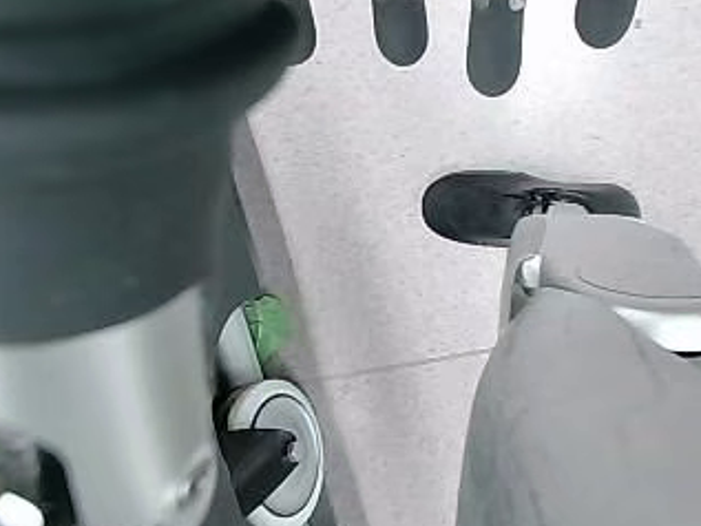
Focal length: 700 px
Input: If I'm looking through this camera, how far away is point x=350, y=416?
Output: 28.3 in.
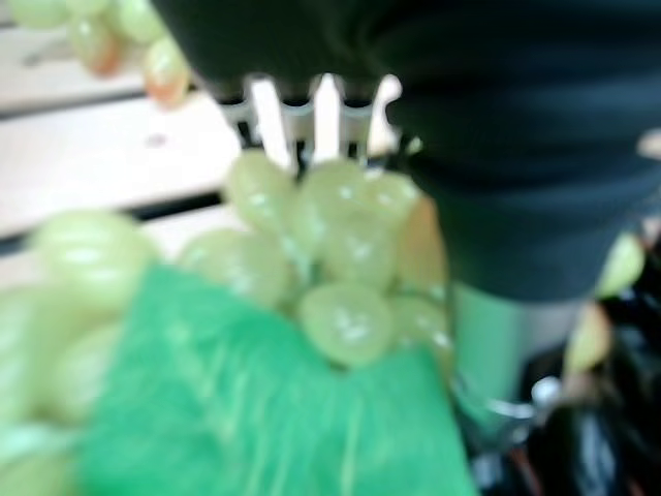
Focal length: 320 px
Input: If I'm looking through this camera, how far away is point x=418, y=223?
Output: 4.1 in.
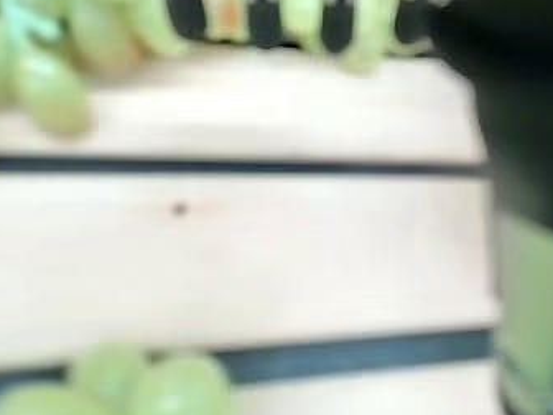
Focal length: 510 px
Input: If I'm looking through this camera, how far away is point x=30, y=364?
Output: 6.8 in.
